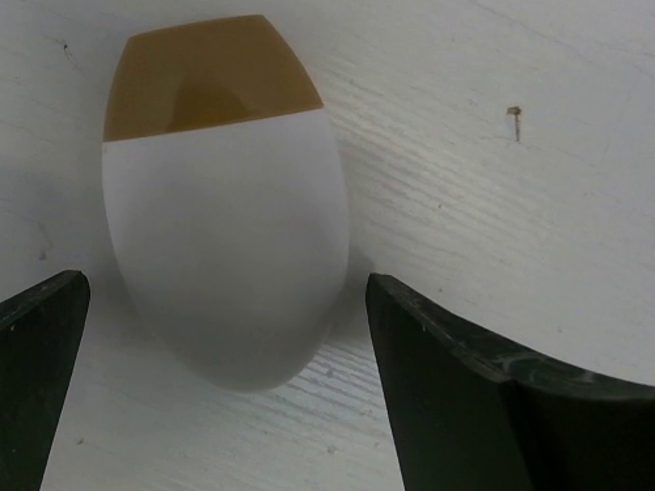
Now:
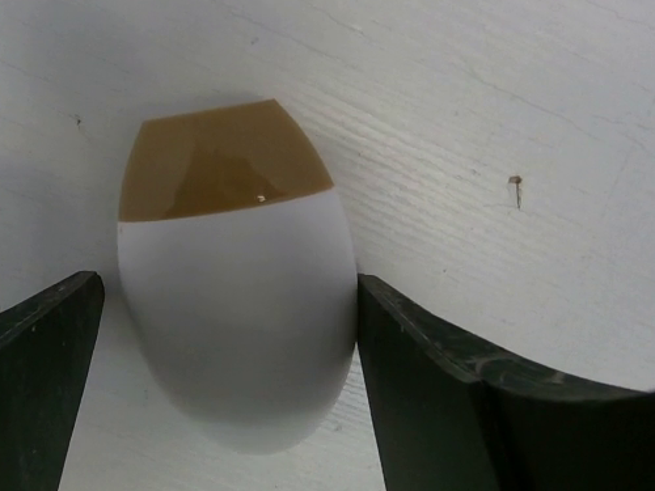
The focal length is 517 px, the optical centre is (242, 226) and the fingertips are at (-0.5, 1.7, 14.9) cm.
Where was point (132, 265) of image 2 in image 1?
[116, 185]
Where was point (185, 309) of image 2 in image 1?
[170, 230]
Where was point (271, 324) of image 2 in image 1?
[258, 246]
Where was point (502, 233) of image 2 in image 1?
[500, 167]
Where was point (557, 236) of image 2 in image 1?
[558, 171]
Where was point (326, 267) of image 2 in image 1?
[317, 187]
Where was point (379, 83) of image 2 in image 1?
[371, 7]
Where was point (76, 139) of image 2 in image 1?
[63, 65]
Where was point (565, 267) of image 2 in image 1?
[566, 205]
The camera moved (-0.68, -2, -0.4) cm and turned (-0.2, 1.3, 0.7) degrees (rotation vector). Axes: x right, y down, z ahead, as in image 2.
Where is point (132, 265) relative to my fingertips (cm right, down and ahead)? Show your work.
In image 1: (116, 185)
Lens distortion: small
Corrected for the turn = (116, 185) rotated by (0.2, -1.3, -0.7) degrees = (103, 185)
Parallax in y = 185 - 265 = -80 px
Pixels from centre = 185 - 226 = -41 px
Depth = (focal length · move down - pixels from centre · move ahead) / parallax = (517 · (-2) - (-41) · (-0.4)) / (-80) = (-1034 - 16.4) / (-80) = -1050.4 / (-80) = 13.1 cm
Right of the camera = (x - centre x) · depth / focal length = (132 - 242) · 13.1 / 517 = -2.8 cm
Down from the camera = (y - centre y) · depth / focal length = (265 - 226) · 13.1 / 517 = 1.0 cm
From the fingertips = (right, down, depth) - fingertips = (-2.8, 1.0, 13.1) - (-0.5, 1.7, 14.9) = (-2.3, -0.7, -1.8) cm
Between the fingers? no
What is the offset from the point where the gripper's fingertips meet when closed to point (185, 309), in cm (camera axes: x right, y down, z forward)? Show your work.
In image 1: (170, 230)
Lens distortion: small
Corrected for the turn = (170, 230) rotated by (0.2, -1.3, -0.7) degrees = (158, 229)
Parallax in y = 229 - 309 = -80 px
Pixels from centre = 229 - 226 = 3 px
Depth = (focal length · move down - pixels from centre · move ahead) / parallax = (517 · (-2) - 3 · (-0.4)) / (-80) = (-1034 - (-1.2)) / (-80) = -1032.8 / (-80) = 12.9 cm
Right of the camera = (x - centre x) · depth / focal length = (185 - 242) · 12.9 / 517 = -1.4 cm
Down from the camera = (y - centre y) · depth / focal length = (309 - 226) · 12.9 / 517 = 2.1 cm
From the fingertips = (right, down, depth) - fingertips = (-1.4, 2.1, 12.9) - (-0.5, 1.7, 14.9) = (-0.9, 0.4, -2.0) cm
Between the fingers? maybe
